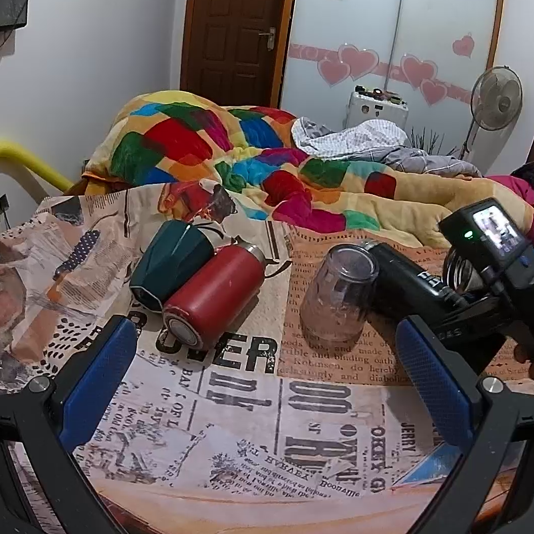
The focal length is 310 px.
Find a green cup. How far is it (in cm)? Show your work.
Position in the image: (173, 262)
Endpoints: (133, 296), (199, 228)
Apparent size = √((199 - 133)² + (296 - 228)²) = 95 px
Physical size ≈ 10.0 cm
Distance from the camera = focal length × physical size / apparent size = 310 × 10.0 / 95 = 32.6 cm
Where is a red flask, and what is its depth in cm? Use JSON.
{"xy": [215, 296], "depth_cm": 28.3}
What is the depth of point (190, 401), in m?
0.240
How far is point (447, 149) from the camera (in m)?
2.020
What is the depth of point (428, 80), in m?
1.798
